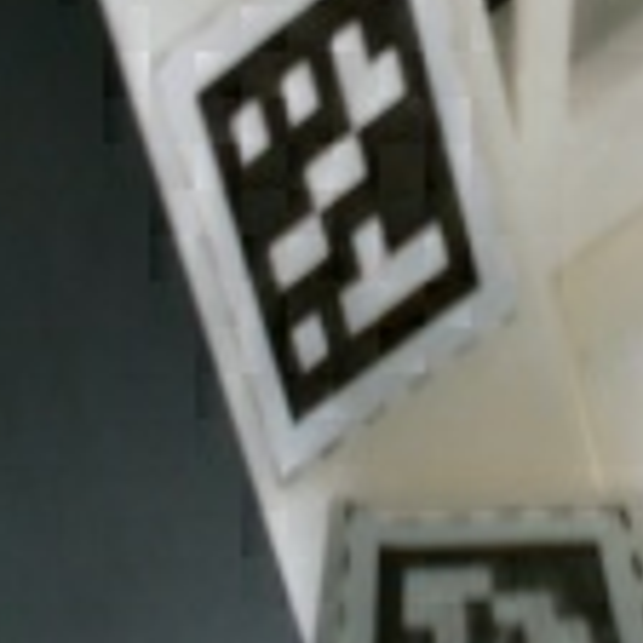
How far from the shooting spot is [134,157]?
0.622ft

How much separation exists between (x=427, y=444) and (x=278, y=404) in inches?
0.59

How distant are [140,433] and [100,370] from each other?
1.1 cm

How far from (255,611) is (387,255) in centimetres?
13.1

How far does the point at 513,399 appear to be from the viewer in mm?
88

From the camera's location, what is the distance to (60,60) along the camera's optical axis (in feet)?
0.612

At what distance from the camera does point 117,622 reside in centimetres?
21.2

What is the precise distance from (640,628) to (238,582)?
0.147 meters

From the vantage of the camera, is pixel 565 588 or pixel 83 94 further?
pixel 83 94

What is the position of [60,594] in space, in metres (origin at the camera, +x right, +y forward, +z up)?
(-0.058, 0.212, -0.034)

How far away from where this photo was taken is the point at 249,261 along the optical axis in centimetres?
8.7

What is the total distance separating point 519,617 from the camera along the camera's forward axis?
0.233 feet

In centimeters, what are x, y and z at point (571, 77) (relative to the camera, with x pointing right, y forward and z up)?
(2.6, 9.3, 1.4)

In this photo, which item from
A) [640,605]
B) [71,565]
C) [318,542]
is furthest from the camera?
[71,565]

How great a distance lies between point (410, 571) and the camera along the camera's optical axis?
7.6 cm

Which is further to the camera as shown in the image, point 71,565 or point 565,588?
point 71,565

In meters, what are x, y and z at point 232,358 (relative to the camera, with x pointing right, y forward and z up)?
(-0.009, 0.089, -0.002)

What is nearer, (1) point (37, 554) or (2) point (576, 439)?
(2) point (576, 439)

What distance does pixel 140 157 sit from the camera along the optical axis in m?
0.189

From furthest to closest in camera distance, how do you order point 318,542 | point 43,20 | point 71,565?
point 71,565
point 43,20
point 318,542

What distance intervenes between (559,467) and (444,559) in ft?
0.059

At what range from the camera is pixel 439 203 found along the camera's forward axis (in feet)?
0.278

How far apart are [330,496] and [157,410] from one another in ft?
0.376
